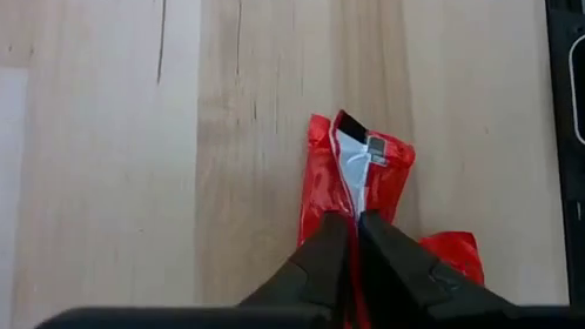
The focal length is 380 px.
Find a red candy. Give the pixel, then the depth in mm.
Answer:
(352, 175), 114 mm

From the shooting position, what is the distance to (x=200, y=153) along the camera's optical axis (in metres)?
0.12

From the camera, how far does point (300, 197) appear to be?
0.405 feet

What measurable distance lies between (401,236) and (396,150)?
4.1 cm

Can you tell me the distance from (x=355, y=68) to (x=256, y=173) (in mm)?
50

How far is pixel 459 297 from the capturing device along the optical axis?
0.192 ft

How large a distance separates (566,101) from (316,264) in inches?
5.31

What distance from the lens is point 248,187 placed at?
0.395 ft

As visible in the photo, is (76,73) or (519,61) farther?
(519,61)

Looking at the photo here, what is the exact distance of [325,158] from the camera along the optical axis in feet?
0.39

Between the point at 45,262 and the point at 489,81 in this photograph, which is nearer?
the point at 45,262

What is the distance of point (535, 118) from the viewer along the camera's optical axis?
0.479ft

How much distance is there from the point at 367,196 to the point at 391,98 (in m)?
0.04

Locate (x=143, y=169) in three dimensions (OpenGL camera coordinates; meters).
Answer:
(-0.043, -0.002, -0.115)

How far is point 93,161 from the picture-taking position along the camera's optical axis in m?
0.11

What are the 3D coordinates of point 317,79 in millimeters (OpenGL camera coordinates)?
(9, 29, -129)

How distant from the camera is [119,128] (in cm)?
11.4
